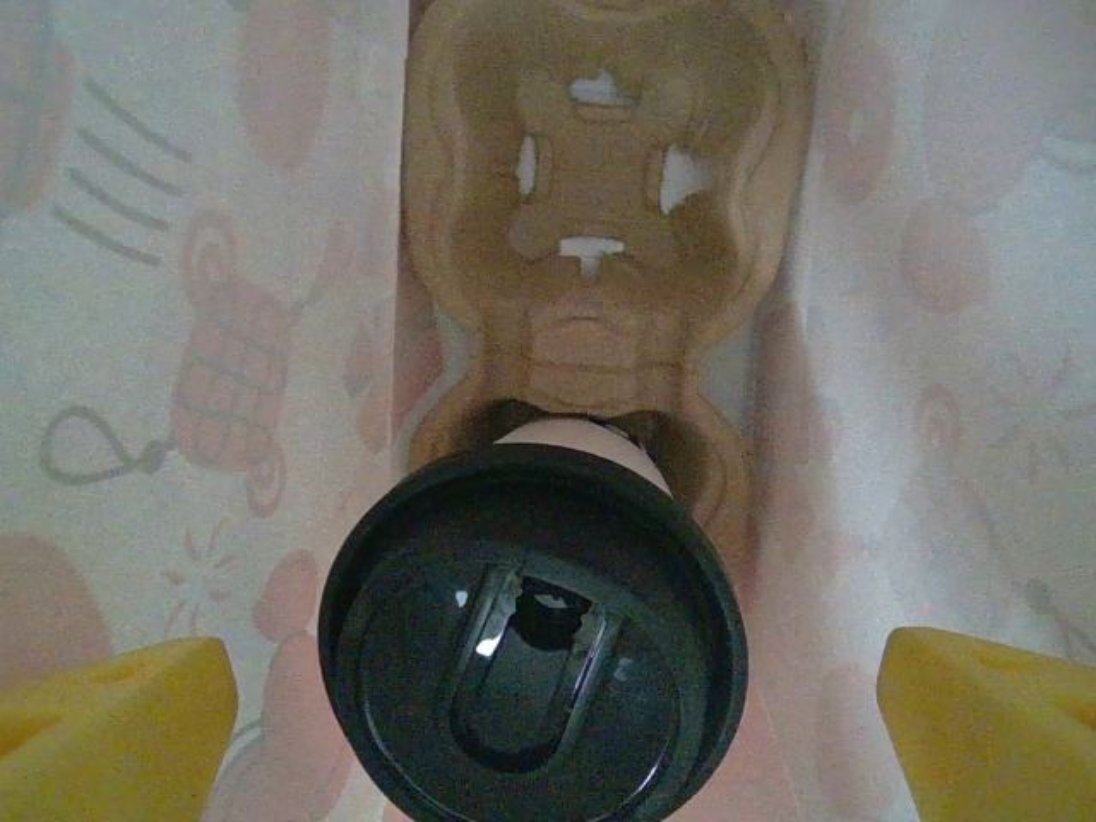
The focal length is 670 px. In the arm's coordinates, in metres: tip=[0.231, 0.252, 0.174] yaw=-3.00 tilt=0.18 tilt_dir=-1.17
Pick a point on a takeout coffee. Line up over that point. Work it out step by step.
Takeout coffee: pixel (535, 634)
Spot straight below the gripper: (562, 585)
Gap right in the image ≈ -0.006 m
Gap up in the image ≈ -0.011 m
Image right, in the arm's axes = (cos(yaw), sin(yaw)) = (cos(-3.00), sin(-3.00)) = (-0.990, -0.141)
Image up, in the arm's axes = (-sin(yaw), cos(yaw)) = (0.141, -0.990)
Move = gap right · image right + gap up · image up = -0.006 · (-0.990, -0.141) + (-0.011) · (0.141, -0.990) = (0.004, 0.012) m
Target = tip + move = (0.231, 0.252) + (0.004, 0.012) = (0.235, 0.264) m
Distance to move = √(0.004² + 0.012²) = 0.013 m
Lined up before moving (within 0.02 m)? 0.013 < 0.02, so yes
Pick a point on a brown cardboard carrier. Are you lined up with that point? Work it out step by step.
Brown cardboard carrier: pixel (591, 259)
Spot straight below the gripper: (562, 585)
Gap right in the image ≈ 0.007 m
Gap up in the image ≈ 0.049 m
Image right, in the arm's axes = (cos(yaw), sin(yaw)) = (cos(-3.00), sin(-3.00)) = (-0.990, -0.141)
Image up, in the arm's axes = (-sin(yaw), cos(yaw)) = (0.141, -0.990)
Move = gap right · image right + gap up · image up = 0.007 · (-0.990, -0.141) + 0.049 · (0.141, -0.990) = (0.000, -0.049) m
Target = tip + move = (0.231, 0.252) + (0.000, -0.049) = (0.231, 0.203) m
Distance to move = √(0.000² + (-0.049)²) = 0.049 m
Lined up (within 0.02 m)? 0.049 ≥ 0.02, so no
